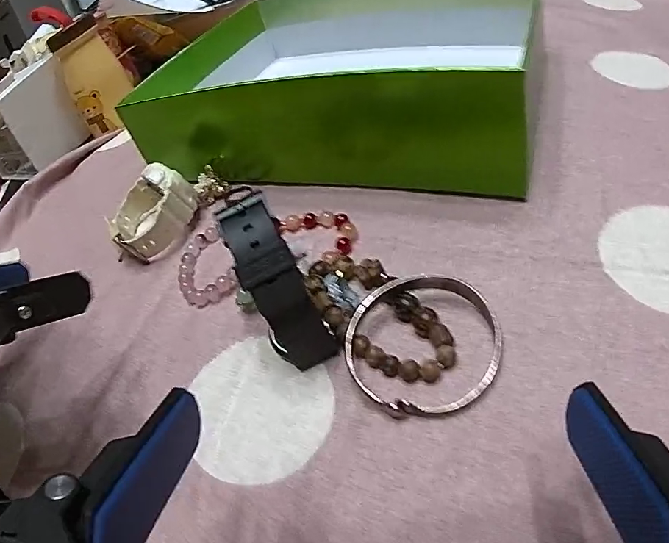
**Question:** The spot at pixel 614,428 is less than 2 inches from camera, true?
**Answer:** No

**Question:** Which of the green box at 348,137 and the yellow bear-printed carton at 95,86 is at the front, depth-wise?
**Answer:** The green box

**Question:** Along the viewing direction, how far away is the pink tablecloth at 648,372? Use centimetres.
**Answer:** About 13.9 centimetres

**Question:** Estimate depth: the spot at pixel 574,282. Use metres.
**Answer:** About 0.176 metres

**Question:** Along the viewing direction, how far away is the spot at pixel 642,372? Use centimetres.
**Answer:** About 14.0 centimetres

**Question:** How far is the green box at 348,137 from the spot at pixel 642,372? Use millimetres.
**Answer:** About 179 millimetres

